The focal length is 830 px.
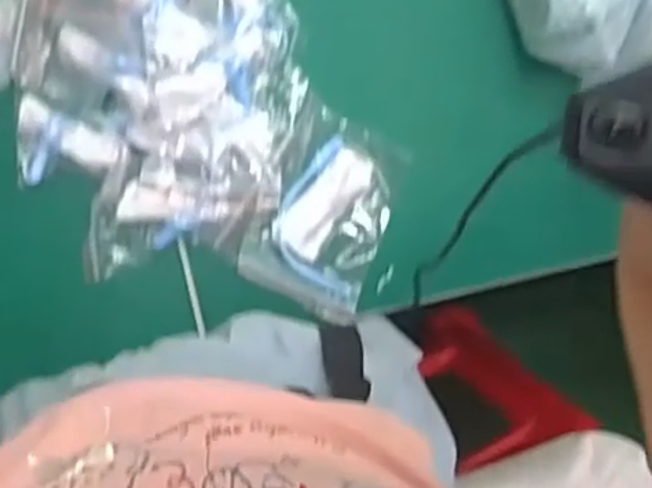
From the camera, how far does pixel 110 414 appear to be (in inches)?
14.03

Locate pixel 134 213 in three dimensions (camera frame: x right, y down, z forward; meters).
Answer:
(-0.121, -0.019, 0.521)

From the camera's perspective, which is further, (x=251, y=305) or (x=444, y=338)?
(x=444, y=338)

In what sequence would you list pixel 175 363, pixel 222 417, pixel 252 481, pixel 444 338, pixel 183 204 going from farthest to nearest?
pixel 444 338 → pixel 183 204 → pixel 175 363 → pixel 222 417 → pixel 252 481

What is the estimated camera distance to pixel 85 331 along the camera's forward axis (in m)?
0.575

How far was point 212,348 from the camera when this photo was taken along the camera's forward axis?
1.532 ft

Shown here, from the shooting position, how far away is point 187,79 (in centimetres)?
49.8

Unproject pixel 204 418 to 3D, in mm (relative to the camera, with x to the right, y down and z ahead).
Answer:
(-51, 73, 343)

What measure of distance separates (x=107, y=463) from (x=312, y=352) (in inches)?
6.52

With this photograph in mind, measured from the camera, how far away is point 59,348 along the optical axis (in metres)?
0.573

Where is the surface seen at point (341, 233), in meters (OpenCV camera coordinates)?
(0.010, -0.007, 0.559)

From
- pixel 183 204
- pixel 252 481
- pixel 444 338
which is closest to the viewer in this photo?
pixel 252 481

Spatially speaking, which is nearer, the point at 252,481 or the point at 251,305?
the point at 252,481

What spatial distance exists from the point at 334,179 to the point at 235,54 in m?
0.103

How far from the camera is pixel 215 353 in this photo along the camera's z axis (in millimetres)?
461

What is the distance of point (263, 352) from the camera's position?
462 millimetres

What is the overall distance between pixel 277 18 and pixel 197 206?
0.439ft

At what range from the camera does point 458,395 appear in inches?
37.58

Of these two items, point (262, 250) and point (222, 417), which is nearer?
point (222, 417)

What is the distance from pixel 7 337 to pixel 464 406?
1.794ft

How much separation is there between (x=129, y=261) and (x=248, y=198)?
9.1 cm

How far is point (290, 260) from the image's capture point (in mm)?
548

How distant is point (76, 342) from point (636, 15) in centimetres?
42.1
